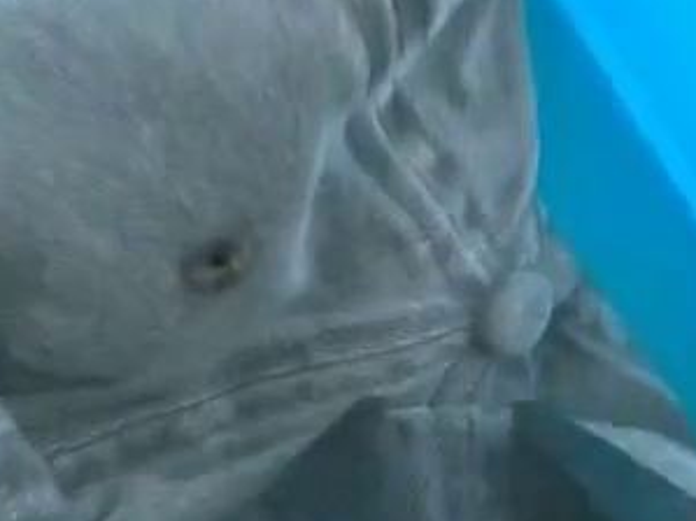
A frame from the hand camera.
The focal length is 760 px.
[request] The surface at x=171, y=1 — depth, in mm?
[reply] 100 mm.
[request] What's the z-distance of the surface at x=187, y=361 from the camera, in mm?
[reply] 108 mm.
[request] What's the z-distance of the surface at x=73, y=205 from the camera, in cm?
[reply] 9.7 cm.
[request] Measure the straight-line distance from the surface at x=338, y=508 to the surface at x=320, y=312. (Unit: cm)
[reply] 4.9 cm.
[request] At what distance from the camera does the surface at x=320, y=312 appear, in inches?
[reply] 4.6 in.
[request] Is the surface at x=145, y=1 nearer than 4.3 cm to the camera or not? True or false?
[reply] False.
